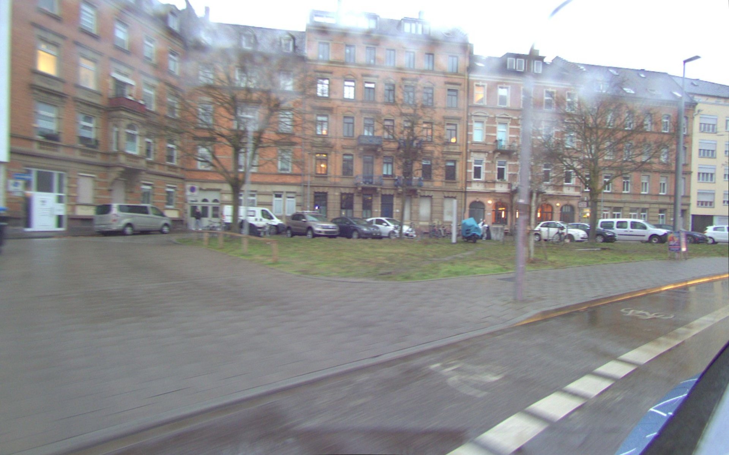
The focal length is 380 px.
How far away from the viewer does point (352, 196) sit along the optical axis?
134ft

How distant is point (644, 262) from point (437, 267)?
9.00m

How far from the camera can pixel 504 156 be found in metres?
38.2

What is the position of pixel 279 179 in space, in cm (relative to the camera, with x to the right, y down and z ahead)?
(-739, -382, 3460)

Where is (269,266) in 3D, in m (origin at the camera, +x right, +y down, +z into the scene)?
(-2.40, 1.10, 9.99)

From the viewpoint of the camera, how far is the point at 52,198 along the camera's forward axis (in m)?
23.3

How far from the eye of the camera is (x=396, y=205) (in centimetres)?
3641

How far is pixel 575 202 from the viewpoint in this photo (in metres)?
39.5

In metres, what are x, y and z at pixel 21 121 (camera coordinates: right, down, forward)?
(-19.22, -5.57, 21.44)

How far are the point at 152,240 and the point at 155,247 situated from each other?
5.44 metres

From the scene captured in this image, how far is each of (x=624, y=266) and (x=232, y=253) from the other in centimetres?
1360

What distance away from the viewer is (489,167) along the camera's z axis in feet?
124

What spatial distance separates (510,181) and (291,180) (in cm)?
2187

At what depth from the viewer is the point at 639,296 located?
8909mm

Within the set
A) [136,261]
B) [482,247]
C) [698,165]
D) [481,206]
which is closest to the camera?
[136,261]

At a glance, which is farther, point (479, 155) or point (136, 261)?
point (479, 155)

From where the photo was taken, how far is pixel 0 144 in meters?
20.3

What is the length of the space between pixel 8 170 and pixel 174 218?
39.7ft

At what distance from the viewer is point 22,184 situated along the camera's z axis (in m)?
20.2

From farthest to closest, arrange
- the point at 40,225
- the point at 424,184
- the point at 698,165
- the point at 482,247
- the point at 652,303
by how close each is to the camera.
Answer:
the point at 698,165, the point at 424,184, the point at 40,225, the point at 482,247, the point at 652,303

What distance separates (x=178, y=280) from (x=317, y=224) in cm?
1430

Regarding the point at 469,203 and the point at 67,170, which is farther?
the point at 469,203

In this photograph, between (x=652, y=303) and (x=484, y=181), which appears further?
(x=484, y=181)
